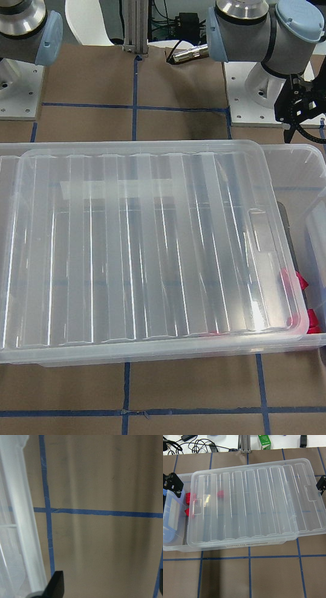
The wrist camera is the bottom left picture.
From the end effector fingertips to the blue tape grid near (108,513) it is 158 mm.
